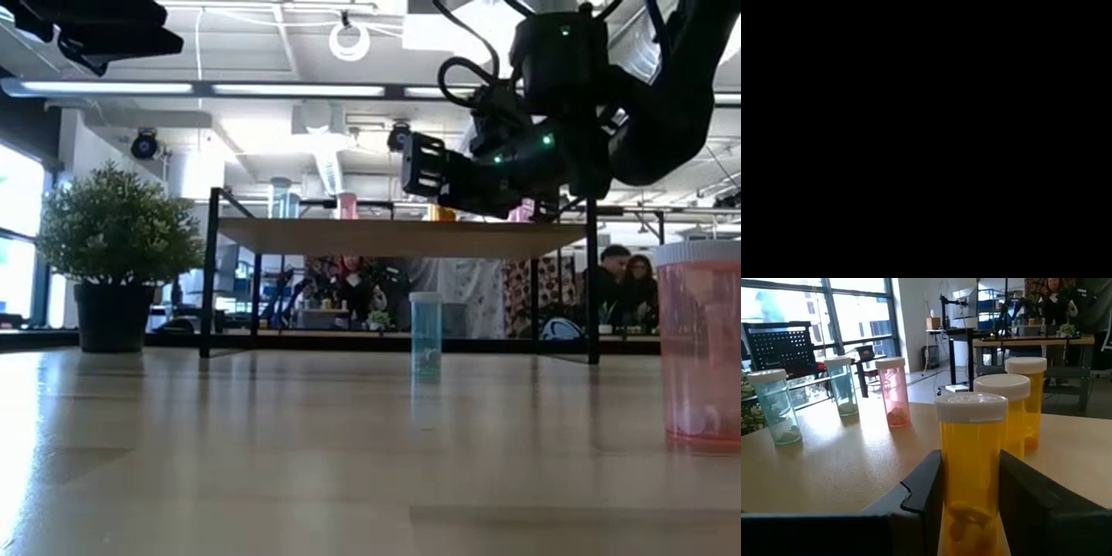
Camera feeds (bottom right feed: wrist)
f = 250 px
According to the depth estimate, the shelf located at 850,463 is 7 in from the camera.
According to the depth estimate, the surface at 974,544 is 4 in from the camera.
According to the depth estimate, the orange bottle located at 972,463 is 3 in from the camera.
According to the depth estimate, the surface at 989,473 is 3 in from the camera.
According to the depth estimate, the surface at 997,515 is 4 in from the camera.
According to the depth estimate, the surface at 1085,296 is 111 in from the camera.
